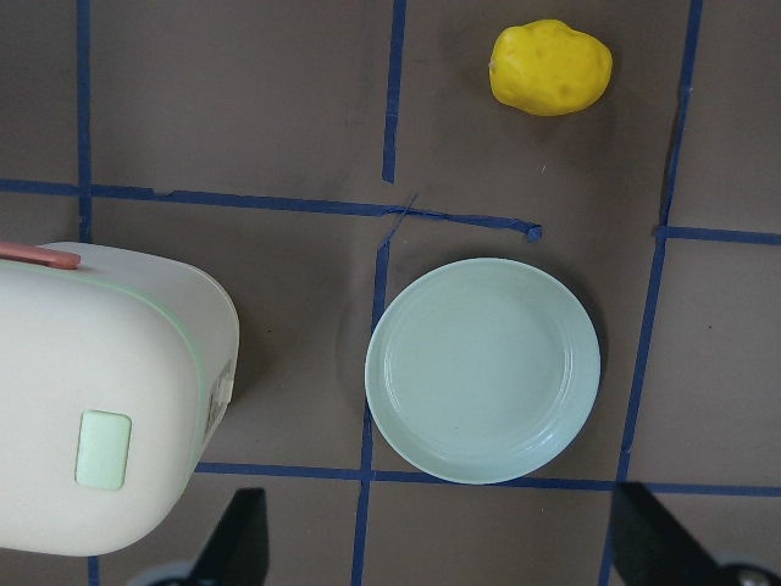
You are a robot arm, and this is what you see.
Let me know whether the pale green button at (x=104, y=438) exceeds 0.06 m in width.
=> No
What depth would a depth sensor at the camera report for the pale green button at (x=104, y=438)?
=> 0.305 m
